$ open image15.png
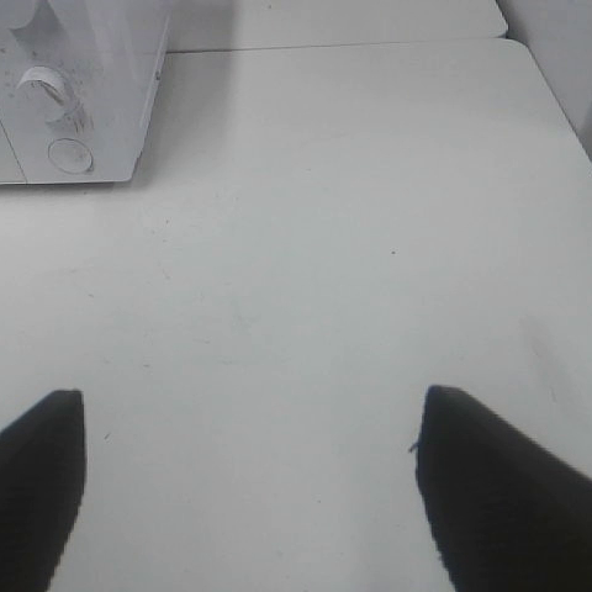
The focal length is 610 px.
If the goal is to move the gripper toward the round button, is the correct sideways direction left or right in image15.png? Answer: Left
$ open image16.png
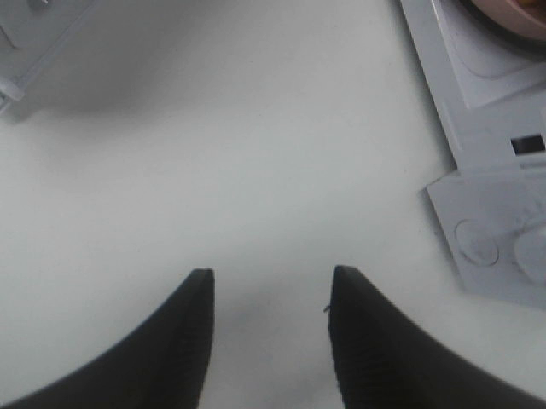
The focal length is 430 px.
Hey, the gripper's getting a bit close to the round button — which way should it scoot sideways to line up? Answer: Right
